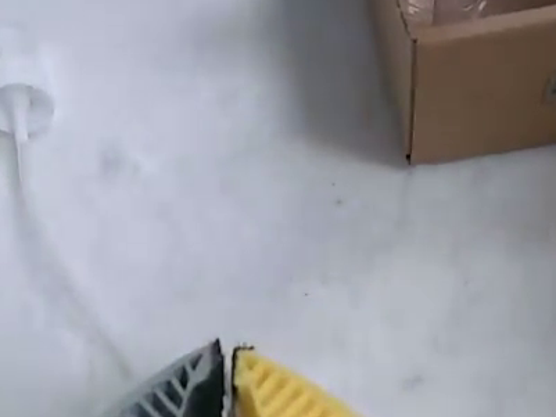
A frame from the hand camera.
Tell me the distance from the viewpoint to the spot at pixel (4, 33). 11.5 inches.
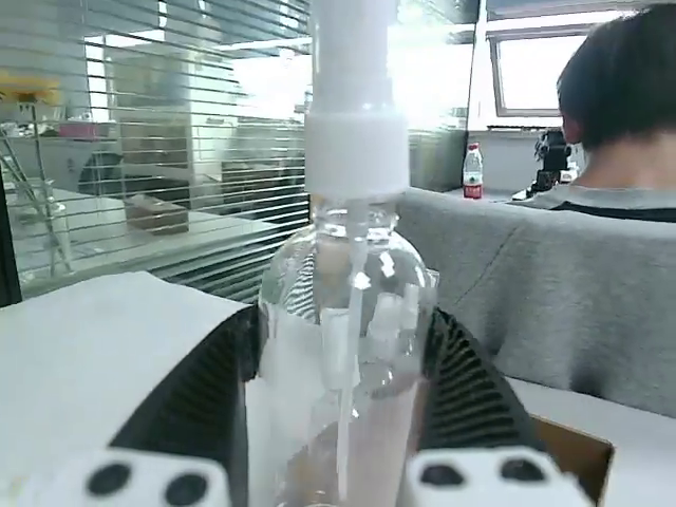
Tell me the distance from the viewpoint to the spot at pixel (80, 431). 15.8 inches.
